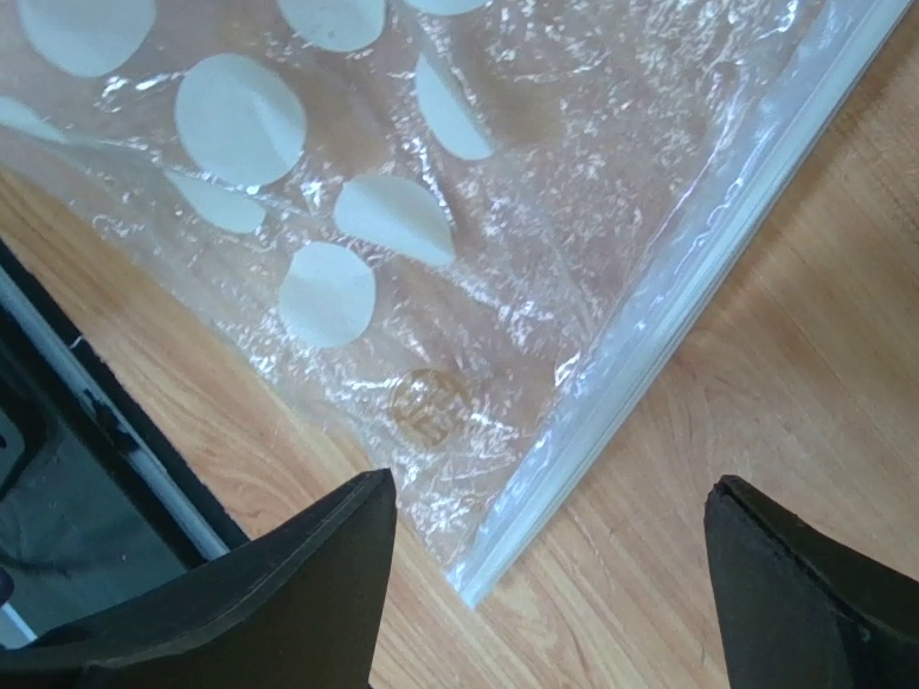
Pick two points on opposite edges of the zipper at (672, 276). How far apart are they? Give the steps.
True size ≈ 1.6 cm
Edges: (651, 261), (708, 300)
Apparent size = √((708 − 651)² + (300 − 261)²) = 69 px
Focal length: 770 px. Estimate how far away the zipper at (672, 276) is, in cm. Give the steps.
Depth = focal length × true size ÷ apparent size = 770 × 1.6 ÷ 69 = 17.9 cm
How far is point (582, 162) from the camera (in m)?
0.178
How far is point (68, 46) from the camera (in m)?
0.174
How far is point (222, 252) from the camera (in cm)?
23.1
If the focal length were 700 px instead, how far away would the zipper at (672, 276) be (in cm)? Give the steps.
Depth = focal length × true size ÷ apparent size = 700 × 1.6 ÷ 69 = 16.2 cm
